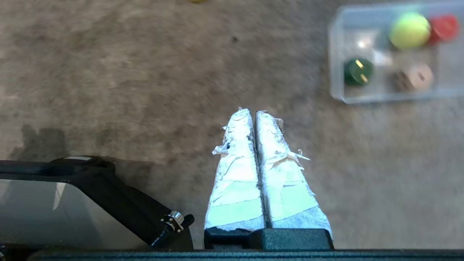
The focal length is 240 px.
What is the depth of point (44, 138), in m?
0.553
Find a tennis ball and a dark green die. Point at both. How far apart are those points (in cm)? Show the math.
Tennis ball: at (409, 30), depth ~ 46.7 cm
Dark green die: at (357, 71), depth ~ 47.6 cm
Difference in the image plane ~ 12.8 cm
Depth difference = 47.6 - 46.7 = 0.9 cm
Distance = sqrt(difference in the image plane**2 + depth difference**2) = sqrt(12.8**2 + 0.9**2) = 12.8 cm
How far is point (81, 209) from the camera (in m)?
0.311
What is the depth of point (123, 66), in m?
0.532
